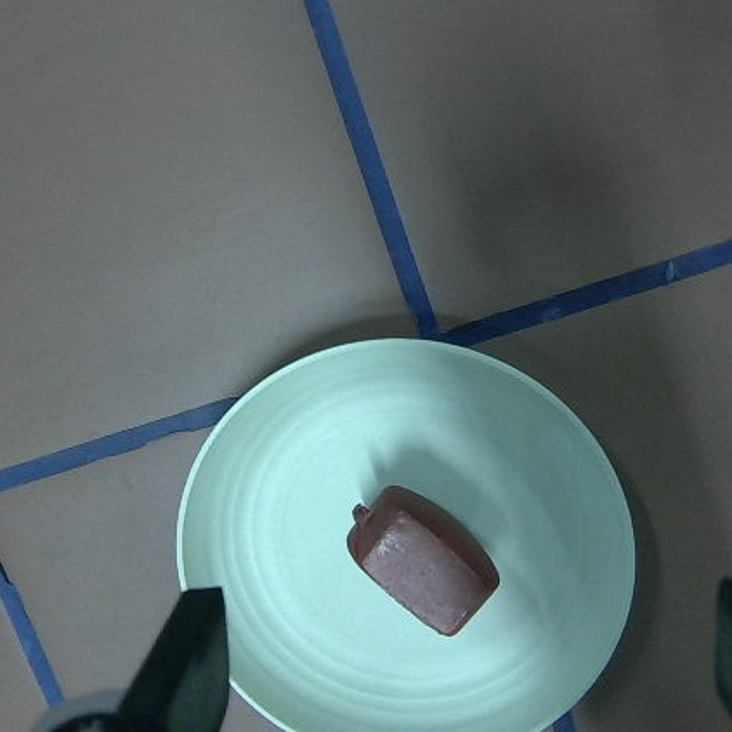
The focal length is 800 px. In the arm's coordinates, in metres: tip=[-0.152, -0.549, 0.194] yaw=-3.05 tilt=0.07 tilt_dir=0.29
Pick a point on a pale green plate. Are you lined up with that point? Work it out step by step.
Pale green plate: pixel (443, 420)
Where the gripper would land: (466, 395)
Gap right in the picture: about -0.010 m
Gap up in the picture: about -0.013 m
Picture right, in the arm's axes = (cos(yaw), sin(yaw)) = (cos(-3.05), sin(-3.05)) = (-0.996, -0.091)
Picture up, in the arm's axes = (-sin(yaw), cos(yaw)) = (0.091, -0.996)
Move = gap right * picture right + gap up * picture up = -0.010 * (-0.996, -0.091) + (-0.013) * (0.091, -0.996) = (0.009, 0.014) m
New position = tip + move = (-0.152, -0.549) + (0.009, 0.014) = (-0.143, -0.535) m
Length of the move = sqrt(0.009^2 + 0.014^2) = 0.017 m
Lined up (within 0.02 m)? 0.017 < 0.02, so yes
